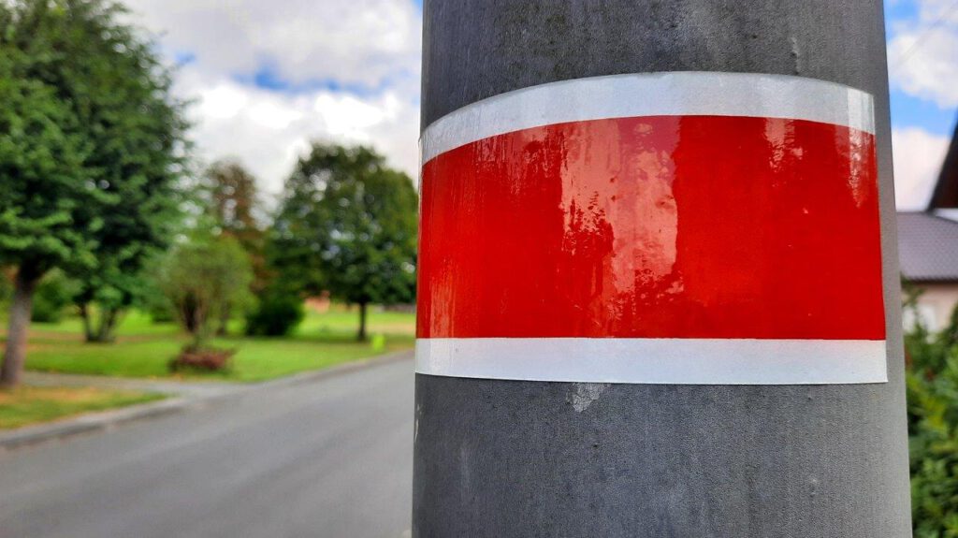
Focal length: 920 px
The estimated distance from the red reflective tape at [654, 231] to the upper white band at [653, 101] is 4.5 cm.
